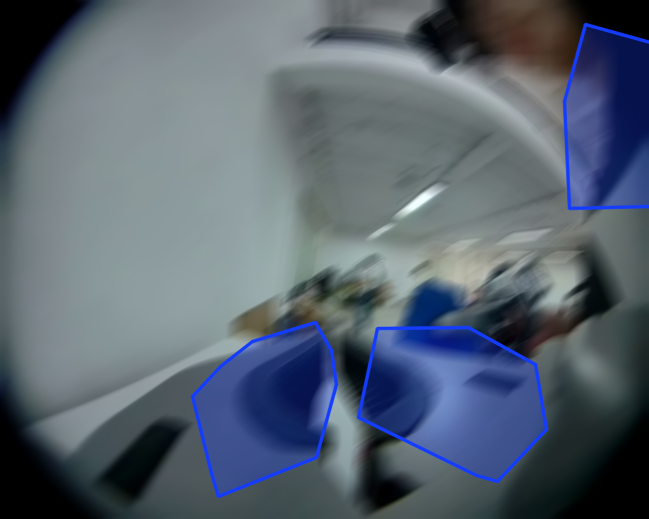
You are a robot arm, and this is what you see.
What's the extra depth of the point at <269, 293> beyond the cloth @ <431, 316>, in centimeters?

122 cm.

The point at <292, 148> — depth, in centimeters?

132 cm.

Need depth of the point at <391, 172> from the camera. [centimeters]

207 cm.

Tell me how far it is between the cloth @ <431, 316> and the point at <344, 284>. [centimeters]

437 cm.

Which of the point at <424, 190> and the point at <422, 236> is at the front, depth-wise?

The point at <424, 190>.

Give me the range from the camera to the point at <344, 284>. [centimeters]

447 cm.

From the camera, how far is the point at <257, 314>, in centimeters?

113 cm.

